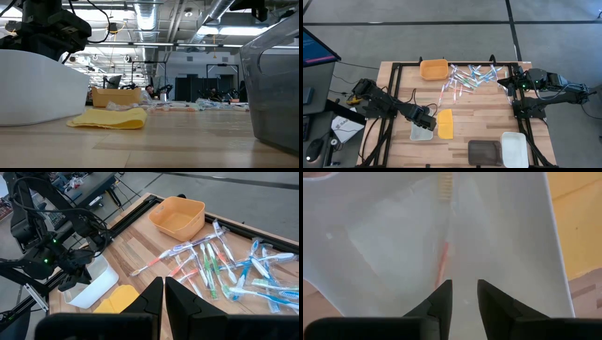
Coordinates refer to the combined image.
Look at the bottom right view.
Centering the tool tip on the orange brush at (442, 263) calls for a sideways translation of 2.2 cm to the left.
